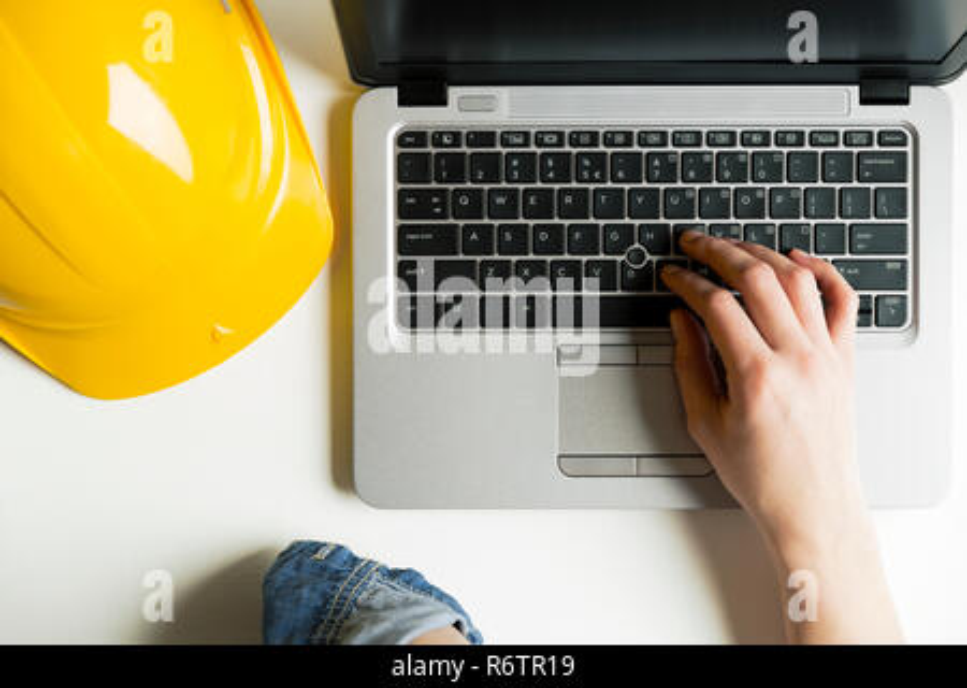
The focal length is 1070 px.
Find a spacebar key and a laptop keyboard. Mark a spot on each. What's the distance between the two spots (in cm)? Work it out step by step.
Spacebar key: pixel (630, 310), depth ≈ 58.6 cm
Laptop keyboard: pixel (632, 218), depth ≈ 58.6 cm
Difference in the image plane ≈ 5.1 cm
Depth difference = 58.6 − 58.6 = 0.0 cm
Straight-line distance = √(difference in the image plane² + depth difference²) = √(5.1² + 0.0²) = 5.1 cm
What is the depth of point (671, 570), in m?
0.614
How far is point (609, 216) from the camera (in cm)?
58.6
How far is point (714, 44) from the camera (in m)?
0.551
